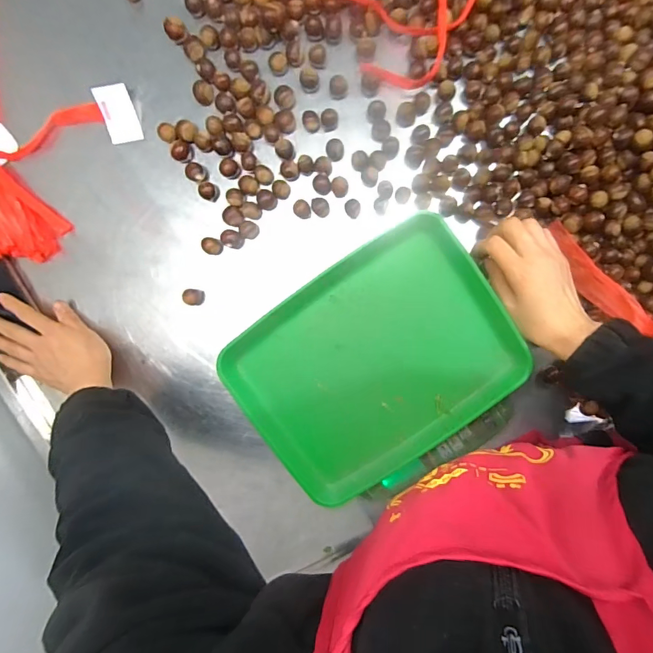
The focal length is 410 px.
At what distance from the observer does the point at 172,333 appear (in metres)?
0.58

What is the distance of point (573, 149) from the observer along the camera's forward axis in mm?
489

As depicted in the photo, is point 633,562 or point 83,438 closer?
point 633,562

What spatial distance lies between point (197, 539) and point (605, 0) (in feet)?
2.37

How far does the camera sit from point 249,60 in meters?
0.55

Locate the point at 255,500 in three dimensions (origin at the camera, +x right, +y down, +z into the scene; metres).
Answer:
(-0.093, 0.246, 0.571)

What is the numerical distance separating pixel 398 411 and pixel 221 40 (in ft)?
1.61

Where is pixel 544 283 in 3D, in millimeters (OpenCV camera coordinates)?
(217, -41, 386)

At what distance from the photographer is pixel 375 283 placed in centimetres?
44.7

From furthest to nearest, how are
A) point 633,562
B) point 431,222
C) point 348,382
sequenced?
point 348,382 → point 431,222 → point 633,562

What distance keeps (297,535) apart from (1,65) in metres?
0.71

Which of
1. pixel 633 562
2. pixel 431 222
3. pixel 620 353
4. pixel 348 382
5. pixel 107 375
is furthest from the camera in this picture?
pixel 107 375

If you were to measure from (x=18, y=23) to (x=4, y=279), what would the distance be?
312 mm

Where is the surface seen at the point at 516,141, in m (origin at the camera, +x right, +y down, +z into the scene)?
(0.239, -0.226, 0.505)

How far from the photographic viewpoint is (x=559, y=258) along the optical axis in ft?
1.31

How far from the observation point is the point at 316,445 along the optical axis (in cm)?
46.7

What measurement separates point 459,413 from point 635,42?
49.8 cm

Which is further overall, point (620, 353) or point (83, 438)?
point (83, 438)

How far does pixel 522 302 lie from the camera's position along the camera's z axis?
0.40 m

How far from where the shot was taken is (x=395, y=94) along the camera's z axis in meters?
0.54

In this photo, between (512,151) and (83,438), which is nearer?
(83,438)

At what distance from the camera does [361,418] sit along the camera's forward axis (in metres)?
0.46

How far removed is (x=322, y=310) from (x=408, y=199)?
200 millimetres
